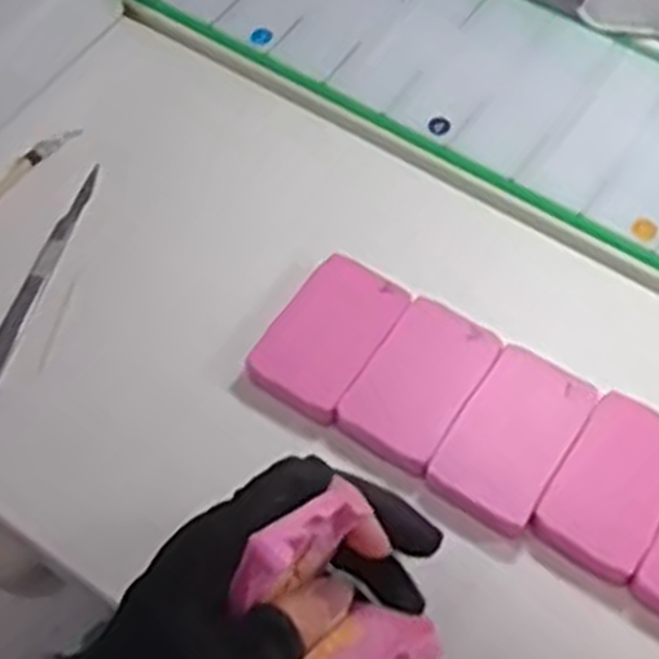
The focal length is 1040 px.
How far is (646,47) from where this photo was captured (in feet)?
1.836

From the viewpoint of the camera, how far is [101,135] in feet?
1.762

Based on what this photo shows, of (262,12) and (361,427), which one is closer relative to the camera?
(361,427)

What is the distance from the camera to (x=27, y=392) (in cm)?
47.4

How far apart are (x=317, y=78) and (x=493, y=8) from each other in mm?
109

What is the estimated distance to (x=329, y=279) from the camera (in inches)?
18.77

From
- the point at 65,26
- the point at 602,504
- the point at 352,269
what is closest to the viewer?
the point at 602,504

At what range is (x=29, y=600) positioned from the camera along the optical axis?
53.8cm

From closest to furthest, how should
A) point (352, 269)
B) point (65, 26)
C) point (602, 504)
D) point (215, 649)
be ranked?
point (215, 649) < point (602, 504) < point (352, 269) < point (65, 26)

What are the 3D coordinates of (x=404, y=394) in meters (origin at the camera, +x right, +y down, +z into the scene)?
(0.032, 0.027, 0.447)

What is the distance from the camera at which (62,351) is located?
1.583ft

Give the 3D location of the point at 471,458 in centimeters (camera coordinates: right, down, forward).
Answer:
(5.9, 5.3, 43.4)

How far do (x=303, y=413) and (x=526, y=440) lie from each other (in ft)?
0.315

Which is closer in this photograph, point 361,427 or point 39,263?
point 361,427

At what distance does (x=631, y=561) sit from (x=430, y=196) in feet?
0.654

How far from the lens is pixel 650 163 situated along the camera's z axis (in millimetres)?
510

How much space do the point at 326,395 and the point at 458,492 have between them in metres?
0.069

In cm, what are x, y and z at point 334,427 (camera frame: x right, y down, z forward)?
(0.2, 4.2, 45.4)

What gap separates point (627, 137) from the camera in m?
0.518

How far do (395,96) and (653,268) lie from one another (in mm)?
159

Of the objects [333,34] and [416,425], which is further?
[333,34]

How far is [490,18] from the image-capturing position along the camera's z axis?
1.852ft

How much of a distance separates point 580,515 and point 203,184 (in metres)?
0.247
